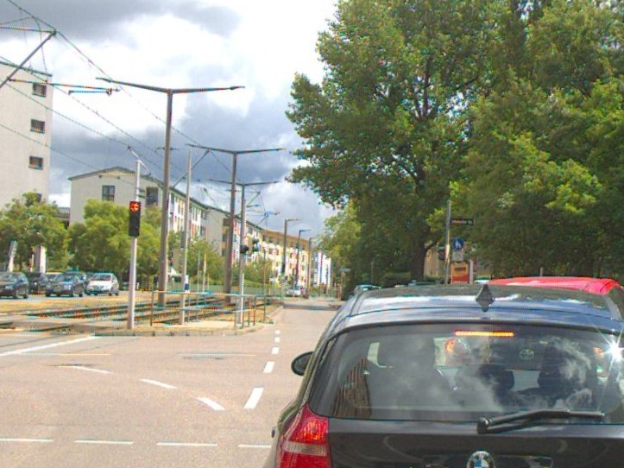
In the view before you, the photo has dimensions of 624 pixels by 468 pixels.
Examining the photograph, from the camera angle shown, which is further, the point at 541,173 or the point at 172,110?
the point at 172,110

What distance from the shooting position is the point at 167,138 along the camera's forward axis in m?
64.0

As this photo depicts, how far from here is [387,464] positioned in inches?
177

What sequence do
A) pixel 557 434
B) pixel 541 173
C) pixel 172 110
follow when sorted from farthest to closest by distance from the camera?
pixel 172 110
pixel 541 173
pixel 557 434

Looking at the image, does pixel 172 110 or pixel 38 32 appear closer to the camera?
pixel 38 32

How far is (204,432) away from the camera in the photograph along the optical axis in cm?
1294

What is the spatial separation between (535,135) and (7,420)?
40.8 metres

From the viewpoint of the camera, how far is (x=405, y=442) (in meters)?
4.58

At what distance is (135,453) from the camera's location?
11259mm

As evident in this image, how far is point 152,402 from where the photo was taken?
1560 cm

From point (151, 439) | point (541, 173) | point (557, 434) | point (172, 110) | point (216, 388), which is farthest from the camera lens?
point (172, 110)

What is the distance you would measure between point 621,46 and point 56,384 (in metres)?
34.0

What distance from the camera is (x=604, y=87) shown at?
1827 inches

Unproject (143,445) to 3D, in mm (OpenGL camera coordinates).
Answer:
(-1412, -1706, -11882)

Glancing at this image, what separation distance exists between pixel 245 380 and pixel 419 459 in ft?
50.6

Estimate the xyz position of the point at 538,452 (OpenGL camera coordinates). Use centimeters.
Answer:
(73, -67, -442)

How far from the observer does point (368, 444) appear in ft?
15.2

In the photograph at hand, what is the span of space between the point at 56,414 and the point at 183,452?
3198 mm

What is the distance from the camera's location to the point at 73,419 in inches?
543

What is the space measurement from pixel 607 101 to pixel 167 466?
37.8 m

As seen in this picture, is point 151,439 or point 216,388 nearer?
point 151,439

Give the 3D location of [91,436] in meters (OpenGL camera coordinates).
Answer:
(-1.92, -1.69, -12.39)

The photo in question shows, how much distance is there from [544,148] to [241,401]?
1441 inches
